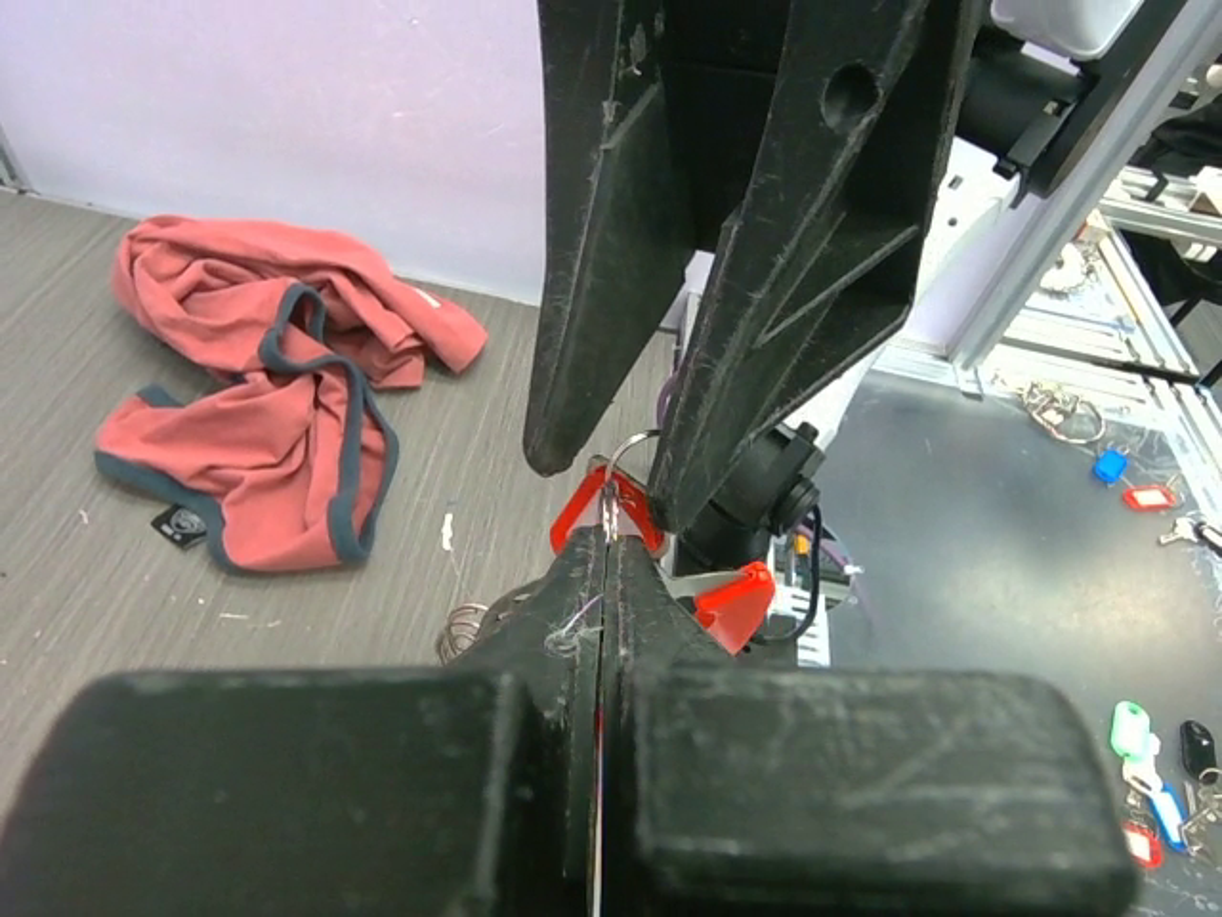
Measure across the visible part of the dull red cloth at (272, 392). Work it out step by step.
Real size ≈ 23.1 cm
Edge pixels: (132, 314), (394, 460)
Size in the image = √((394 - 132)² + (460 - 314)²) = 300 px
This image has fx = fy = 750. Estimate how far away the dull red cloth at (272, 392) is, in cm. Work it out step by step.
Depth = focal length × real size / size in the image = 750 × 23.1 / 300 = 57.8 cm
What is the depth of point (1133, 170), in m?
1.119
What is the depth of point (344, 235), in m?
0.649
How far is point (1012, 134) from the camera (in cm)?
40.3
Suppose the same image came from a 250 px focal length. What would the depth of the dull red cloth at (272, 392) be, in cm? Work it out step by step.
Depth = focal length × real size / size in the image = 250 × 23.1 / 300 = 19.2 cm
